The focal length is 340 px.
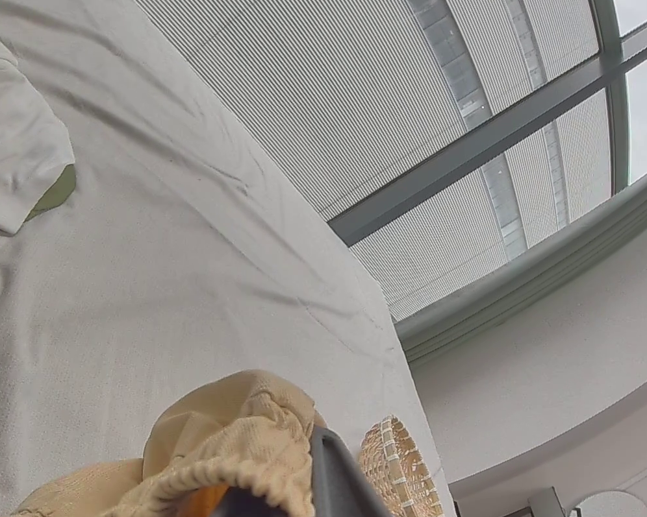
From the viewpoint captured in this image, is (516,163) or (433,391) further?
(433,391)

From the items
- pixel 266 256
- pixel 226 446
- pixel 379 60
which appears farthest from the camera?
pixel 379 60

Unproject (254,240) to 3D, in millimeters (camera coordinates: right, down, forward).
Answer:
(-135, -35, 647)

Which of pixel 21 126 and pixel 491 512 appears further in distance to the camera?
pixel 491 512

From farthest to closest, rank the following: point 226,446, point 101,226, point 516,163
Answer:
point 516,163 → point 101,226 → point 226,446

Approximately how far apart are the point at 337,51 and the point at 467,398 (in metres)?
1.895

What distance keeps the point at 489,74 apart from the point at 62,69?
1487 millimetres

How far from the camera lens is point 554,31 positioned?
3.736 feet

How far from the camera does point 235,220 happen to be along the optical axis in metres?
0.619

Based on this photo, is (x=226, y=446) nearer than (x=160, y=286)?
Yes

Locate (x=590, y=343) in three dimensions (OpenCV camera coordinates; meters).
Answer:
(1.539, 0.484, 1.621)

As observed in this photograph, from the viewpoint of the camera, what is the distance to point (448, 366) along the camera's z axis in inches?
78.19

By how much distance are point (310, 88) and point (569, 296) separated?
190.8cm

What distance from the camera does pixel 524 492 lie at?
5.811 ft

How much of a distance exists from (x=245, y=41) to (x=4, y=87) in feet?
3.222

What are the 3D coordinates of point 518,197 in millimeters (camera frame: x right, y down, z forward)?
(983, -301, 1554)

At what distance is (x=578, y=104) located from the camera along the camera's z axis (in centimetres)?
125.0

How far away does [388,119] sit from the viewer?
1302 millimetres

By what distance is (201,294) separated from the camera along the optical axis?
0.420 meters

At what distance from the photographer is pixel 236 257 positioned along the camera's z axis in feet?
1.800

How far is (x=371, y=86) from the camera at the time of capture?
3.937 feet

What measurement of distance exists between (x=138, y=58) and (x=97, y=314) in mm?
607

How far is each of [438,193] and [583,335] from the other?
1.257 metres
